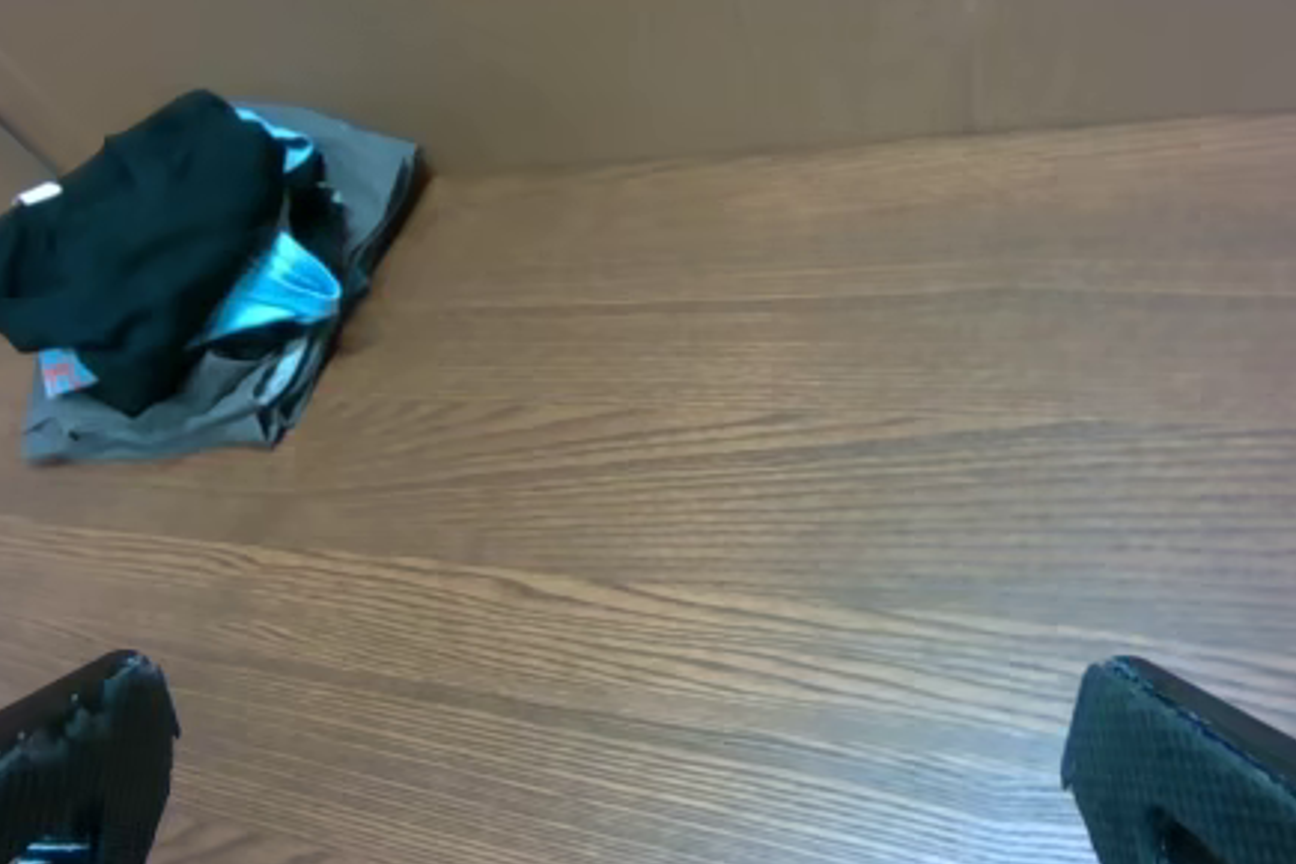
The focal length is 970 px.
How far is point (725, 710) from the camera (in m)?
0.474
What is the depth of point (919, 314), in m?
0.602
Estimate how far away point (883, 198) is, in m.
0.680
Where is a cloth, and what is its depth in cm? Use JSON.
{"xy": [102, 269], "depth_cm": 65.4}
